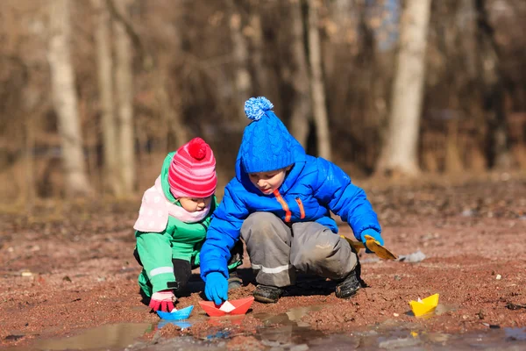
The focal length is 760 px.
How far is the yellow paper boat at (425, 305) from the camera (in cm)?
374.8
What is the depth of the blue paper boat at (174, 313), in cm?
394.9
